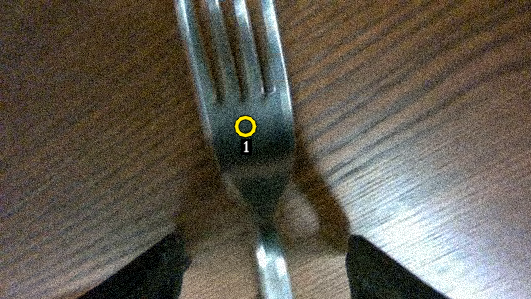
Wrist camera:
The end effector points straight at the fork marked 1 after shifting 1 cm to the left and 4 cm up.
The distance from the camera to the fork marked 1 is 8 cm.
